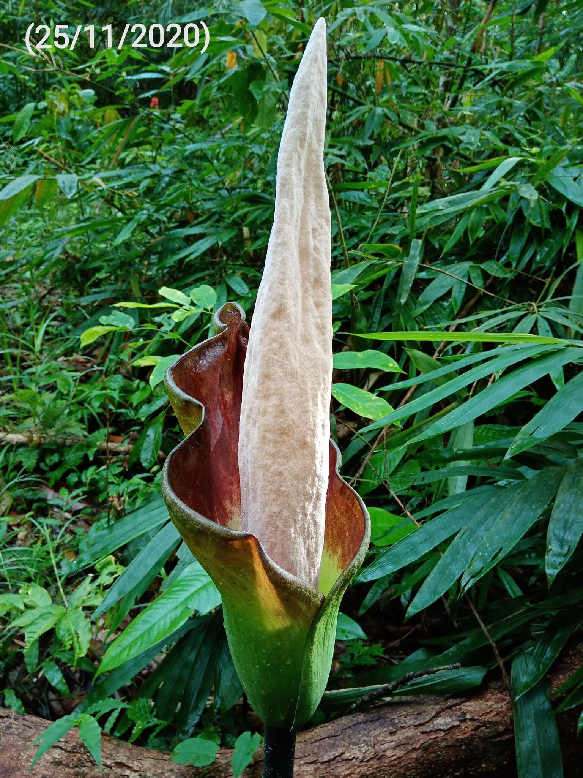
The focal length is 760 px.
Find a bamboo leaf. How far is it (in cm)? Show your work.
Position in the image: (512, 522)
Endpoints: (462, 587), (557, 467)
Apparent size = √((557 - 462)² + (587 - 467)²) = 153 px
Physical size ≈ 18.8 cm
Depth = focal length × physical size / apparent size = 760 × 18.8 / 153 = 93.4 cm
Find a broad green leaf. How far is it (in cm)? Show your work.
Position in the image: (423, 538)
Endpoints: (358, 580), (488, 490)
Apparent size = √((488 - 358)² + (580 - 490)²) = 158 px
Physical size ≈ 20.7 cm
Depth = focal length × physical size / apparent size = 760 × 20.7 / 158 = 99.6 cm
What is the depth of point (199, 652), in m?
1.175
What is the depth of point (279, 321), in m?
0.613
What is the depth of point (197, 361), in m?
0.725
